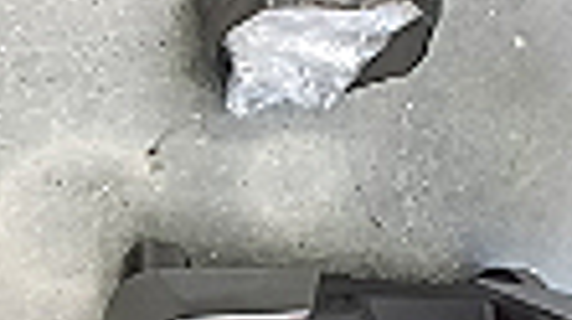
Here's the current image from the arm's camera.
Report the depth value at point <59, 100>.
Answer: Seen from the camera, point <59, 100> lies at a depth of 60.5 cm.
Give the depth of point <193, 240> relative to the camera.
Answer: Point <193, 240> has a depth from the camera of 66.0 cm.
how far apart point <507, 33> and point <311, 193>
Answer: Point <507, 33> and point <311, 193> are 49.7 cm apart.
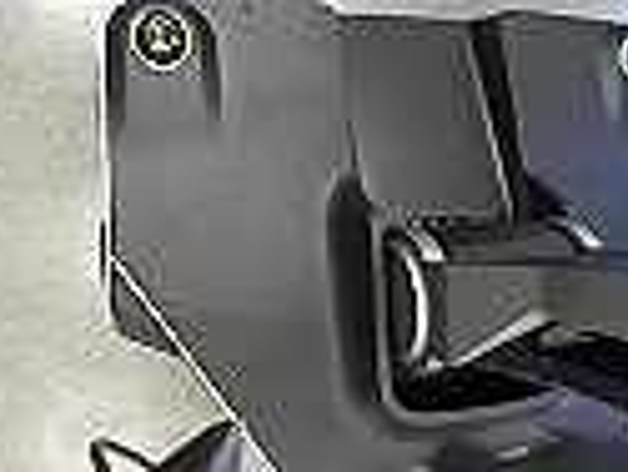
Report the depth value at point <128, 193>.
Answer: Seen from the camera, point <128, 193> lies at a depth of 39.2 cm.
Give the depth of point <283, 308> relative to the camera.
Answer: Point <283, 308> has a depth from the camera of 40.1 cm.
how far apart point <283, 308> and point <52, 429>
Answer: Point <283, 308> and point <52, 429> are 48.5 cm apart.
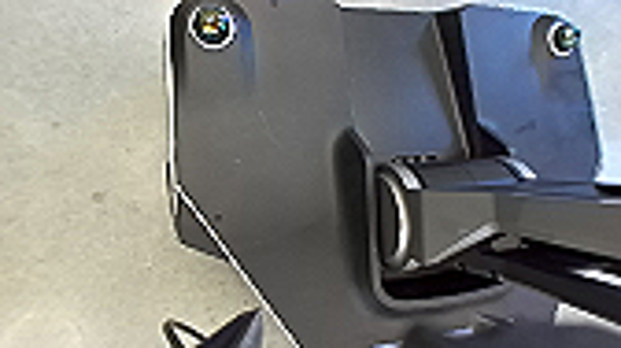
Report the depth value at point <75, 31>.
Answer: Seen from the camera, point <75, 31> lies at a depth of 63.3 cm.
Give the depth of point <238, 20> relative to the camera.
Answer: Point <238, 20> has a depth from the camera of 41.6 cm.
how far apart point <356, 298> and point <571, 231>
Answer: Point <356, 298> and point <571, 231> are 24.6 cm apart.
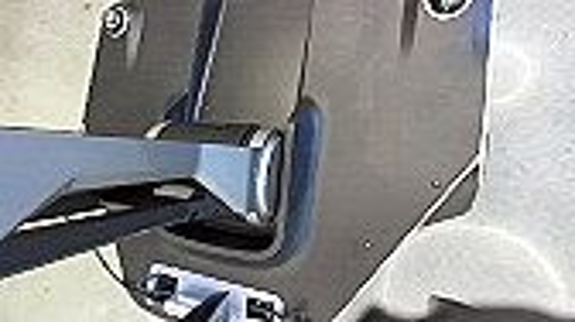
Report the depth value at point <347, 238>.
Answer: Seen from the camera, point <347, 238> lies at a depth of 38.1 cm.
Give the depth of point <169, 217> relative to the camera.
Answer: Point <169, 217> has a depth from the camera of 25.7 cm.
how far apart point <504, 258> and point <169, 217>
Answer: Point <504, 258> and point <169, 217> are 63.5 cm apart.
